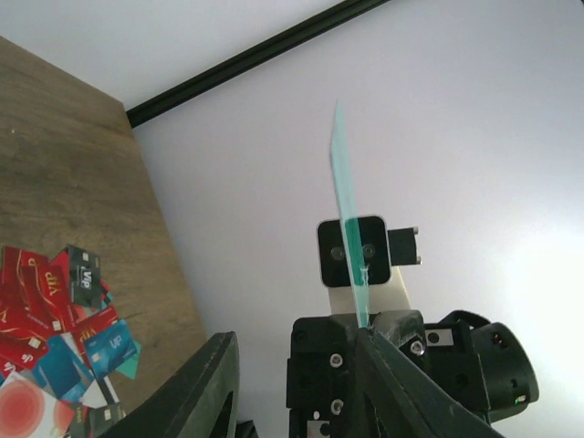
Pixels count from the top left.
Where along the depth axis is the surface at (365, 107), counting from the camera? Roughly is fine. Tell me briefly.
Depth: 76 cm.

Is the surface at (472, 213) located more distant from the camera compared to the surface at (22, 185)? True or false?
True

The surface at (195, 305) or the surface at (13, 259): which one is nearer the camera? Answer in a sentence.
That would be the surface at (13, 259).

From where this photo was taken, how far away is the surface at (378, 15)? Roughly is fine. Answer in a sentence.
The camera is 76 cm from the surface at (378, 15).

What's the spatial distance between the surface at (472, 213) and the surface at (195, 305)? Roughly is fine. Answer in a sentence.
It's about 59 cm.

